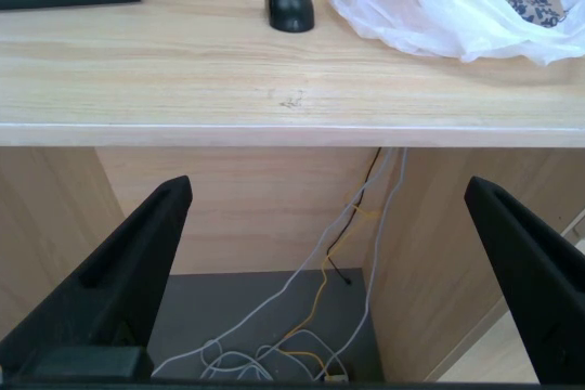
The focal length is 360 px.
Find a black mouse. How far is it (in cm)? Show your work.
Position in the image: (295, 22)
Edges: (269, 16), (313, 16)
Span in the image = 313 - 269 = 44 px
Physical span ≈ 4.8 cm
Distance = focal length * physical span / span in the image = 360 * 4.8 / 44 = 39.3 cm
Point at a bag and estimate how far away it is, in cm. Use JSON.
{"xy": [465, 30], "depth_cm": 31.6}
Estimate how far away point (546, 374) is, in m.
0.09
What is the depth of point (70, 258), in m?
0.74
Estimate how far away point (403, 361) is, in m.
0.90
